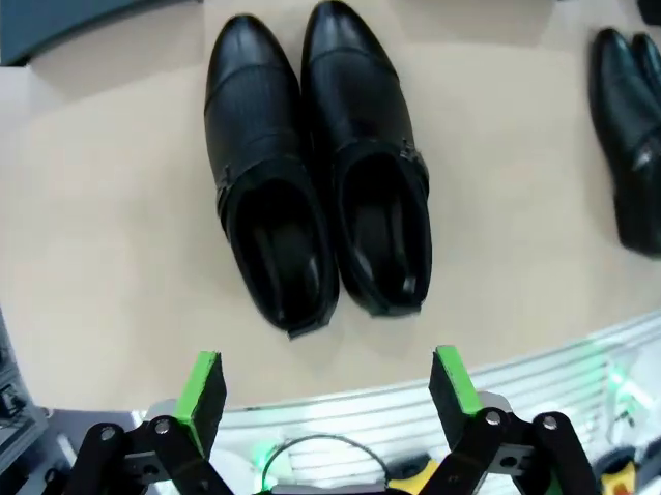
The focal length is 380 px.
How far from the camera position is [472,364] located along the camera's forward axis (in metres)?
0.363

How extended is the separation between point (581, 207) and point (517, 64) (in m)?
0.171

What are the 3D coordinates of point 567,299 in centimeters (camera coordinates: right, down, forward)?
(26.6, 5.8, 36.2)

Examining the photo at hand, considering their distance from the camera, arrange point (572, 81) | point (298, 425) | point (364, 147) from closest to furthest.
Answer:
point (364, 147) → point (572, 81) → point (298, 425)

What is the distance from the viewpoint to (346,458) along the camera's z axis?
514 millimetres

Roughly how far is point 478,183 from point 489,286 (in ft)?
0.337

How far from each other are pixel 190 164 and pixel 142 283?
0.123 m

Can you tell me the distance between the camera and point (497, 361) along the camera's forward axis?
36.5cm

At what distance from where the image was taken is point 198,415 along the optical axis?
0.115 metres

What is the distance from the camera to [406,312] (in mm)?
252

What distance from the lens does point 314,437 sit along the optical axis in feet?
1.653

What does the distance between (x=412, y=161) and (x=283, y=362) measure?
22.1 cm

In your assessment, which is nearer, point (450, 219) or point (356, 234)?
point (356, 234)

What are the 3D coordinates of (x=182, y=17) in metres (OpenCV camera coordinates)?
(-0.145, -0.227, 0.301)

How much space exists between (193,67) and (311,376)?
1.041 ft

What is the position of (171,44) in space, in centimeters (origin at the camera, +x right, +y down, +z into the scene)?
(-15.3, -19.7, 30.4)

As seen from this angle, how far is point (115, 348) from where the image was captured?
336 millimetres

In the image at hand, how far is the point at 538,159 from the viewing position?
0.343 metres

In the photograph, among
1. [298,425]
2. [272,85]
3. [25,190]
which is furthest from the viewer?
[298,425]

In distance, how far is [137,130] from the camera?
1.027 feet

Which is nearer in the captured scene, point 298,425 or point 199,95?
point 199,95

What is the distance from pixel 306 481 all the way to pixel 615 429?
59.4cm

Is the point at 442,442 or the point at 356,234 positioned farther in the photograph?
the point at 442,442
